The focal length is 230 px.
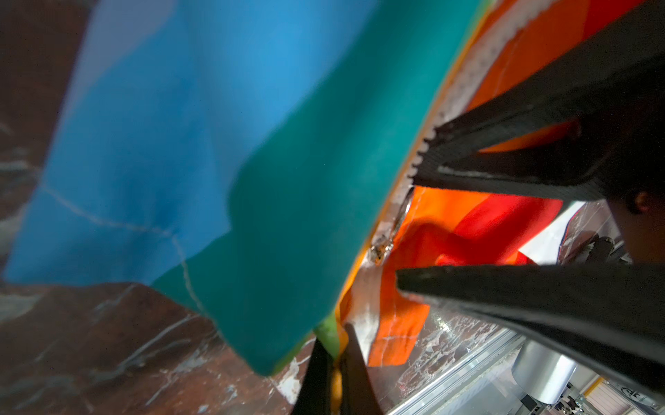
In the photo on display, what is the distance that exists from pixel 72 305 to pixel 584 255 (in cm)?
43.0

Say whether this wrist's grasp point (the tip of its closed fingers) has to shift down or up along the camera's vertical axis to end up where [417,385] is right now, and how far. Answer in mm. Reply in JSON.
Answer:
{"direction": "down", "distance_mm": 99}

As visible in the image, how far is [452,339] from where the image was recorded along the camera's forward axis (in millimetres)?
200

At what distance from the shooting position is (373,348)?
0.10 meters

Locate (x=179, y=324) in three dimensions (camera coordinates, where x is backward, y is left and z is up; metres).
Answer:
(-0.078, 0.051, -0.037)

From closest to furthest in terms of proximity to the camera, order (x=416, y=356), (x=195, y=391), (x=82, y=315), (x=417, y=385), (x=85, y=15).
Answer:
(x=85, y=15) < (x=82, y=315) < (x=195, y=391) < (x=416, y=356) < (x=417, y=385)

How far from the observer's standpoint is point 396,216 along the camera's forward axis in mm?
94

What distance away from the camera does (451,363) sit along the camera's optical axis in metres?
0.23

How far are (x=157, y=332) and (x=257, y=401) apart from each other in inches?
2.65

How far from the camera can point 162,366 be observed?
0.08 m

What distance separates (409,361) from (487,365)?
19.1 centimetres

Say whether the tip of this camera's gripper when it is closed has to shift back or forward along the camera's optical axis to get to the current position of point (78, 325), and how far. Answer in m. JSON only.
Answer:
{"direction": "back", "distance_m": 0.030}

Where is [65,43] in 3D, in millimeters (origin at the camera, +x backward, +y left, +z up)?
(-43, 49, 29)

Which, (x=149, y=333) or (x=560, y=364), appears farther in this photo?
(x=560, y=364)

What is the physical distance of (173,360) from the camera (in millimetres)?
82

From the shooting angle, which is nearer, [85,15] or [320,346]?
[85,15]

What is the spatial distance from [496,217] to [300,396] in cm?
10.8

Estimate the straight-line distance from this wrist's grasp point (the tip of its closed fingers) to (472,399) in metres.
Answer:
0.37

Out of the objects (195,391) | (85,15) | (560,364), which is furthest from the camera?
(560,364)

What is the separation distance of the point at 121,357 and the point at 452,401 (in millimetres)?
344

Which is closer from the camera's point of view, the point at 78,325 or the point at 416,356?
the point at 78,325

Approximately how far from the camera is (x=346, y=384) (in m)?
0.07

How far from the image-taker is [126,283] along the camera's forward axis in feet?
0.21

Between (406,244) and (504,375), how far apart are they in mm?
413

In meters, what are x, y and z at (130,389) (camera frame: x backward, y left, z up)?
(-0.079, 0.069, -0.058)

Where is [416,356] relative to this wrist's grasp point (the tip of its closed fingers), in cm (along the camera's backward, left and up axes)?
(-8.6, -6.7, -5.7)

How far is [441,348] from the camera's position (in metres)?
0.20
